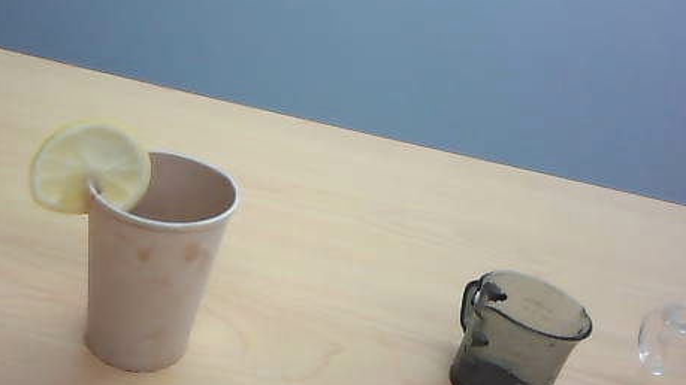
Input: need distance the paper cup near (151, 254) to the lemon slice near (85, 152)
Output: roughly 5.5 centimeters
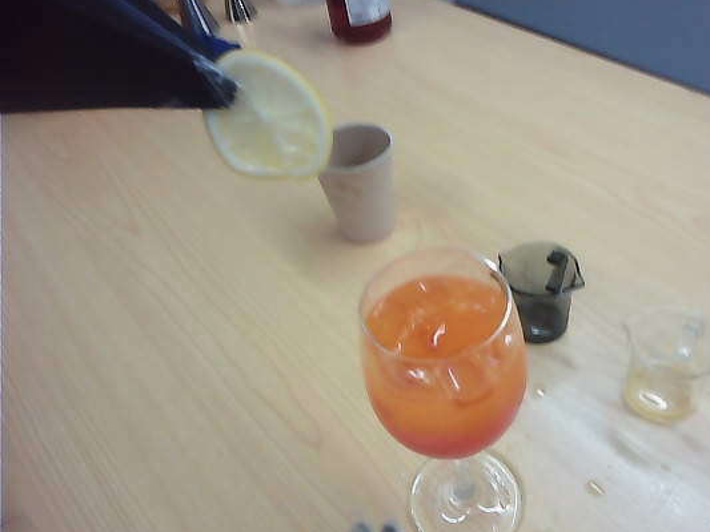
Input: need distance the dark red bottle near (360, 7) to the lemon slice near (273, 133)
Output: roughly 69.2 centimeters
